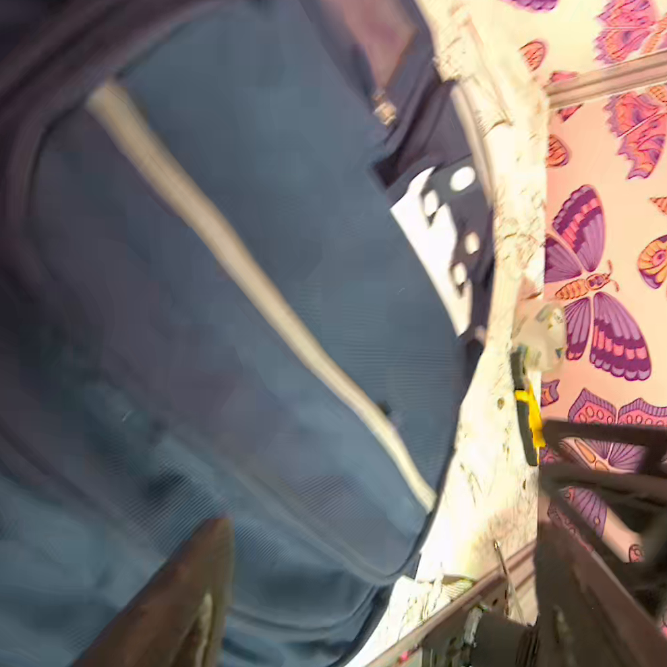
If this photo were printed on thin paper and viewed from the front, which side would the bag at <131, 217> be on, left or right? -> left
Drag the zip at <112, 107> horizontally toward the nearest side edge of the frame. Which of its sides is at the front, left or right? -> left
